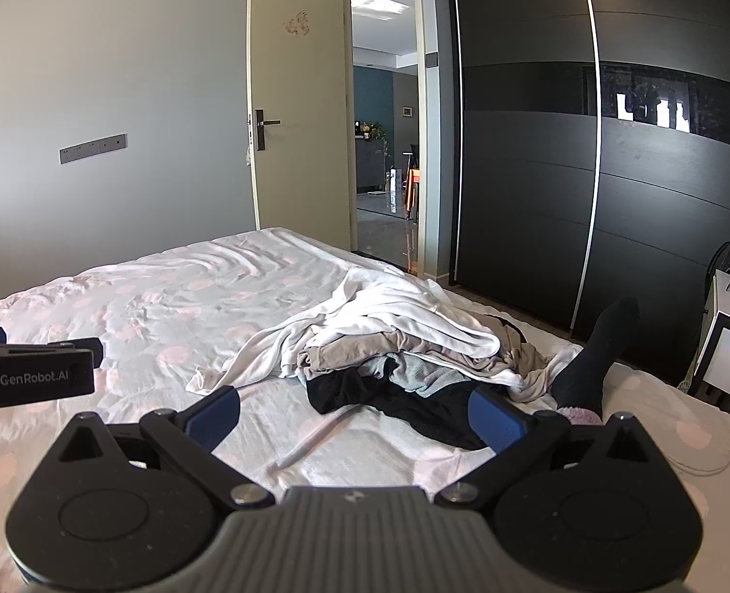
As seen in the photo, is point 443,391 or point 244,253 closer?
point 443,391

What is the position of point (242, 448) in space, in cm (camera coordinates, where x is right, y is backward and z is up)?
(-15.8, -41.5, -19.6)

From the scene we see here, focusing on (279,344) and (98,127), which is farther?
(98,127)

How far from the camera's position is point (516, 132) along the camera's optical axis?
1.456 metres

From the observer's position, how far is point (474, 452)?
0.406 metres

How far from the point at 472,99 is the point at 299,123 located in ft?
3.525

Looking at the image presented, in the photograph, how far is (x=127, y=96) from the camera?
149.1 cm

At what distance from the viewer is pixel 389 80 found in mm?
5346

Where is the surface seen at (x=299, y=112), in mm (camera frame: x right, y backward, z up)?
(-410, -2031, 1166)

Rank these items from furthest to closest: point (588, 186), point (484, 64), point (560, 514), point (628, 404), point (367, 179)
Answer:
point (367, 179)
point (484, 64)
point (588, 186)
point (628, 404)
point (560, 514)

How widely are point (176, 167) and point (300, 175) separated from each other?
0.794 metres

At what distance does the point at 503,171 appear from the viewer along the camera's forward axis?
158.8cm

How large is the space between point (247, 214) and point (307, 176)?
18.10 inches

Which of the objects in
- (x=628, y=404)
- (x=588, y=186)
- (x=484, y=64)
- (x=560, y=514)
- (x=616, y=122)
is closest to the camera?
(x=560, y=514)

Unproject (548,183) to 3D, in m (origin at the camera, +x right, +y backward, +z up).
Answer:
(0.822, -1.403, 0.511)

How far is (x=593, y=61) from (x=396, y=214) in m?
3.159

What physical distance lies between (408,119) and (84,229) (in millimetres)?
5457

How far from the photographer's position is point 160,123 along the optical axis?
1668 millimetres

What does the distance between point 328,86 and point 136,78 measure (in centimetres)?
125.8

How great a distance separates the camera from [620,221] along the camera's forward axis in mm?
1167

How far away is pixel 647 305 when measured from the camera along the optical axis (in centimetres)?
114.4

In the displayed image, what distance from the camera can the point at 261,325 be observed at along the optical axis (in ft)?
2.372

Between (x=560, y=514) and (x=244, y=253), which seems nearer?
(x=560, y=514)
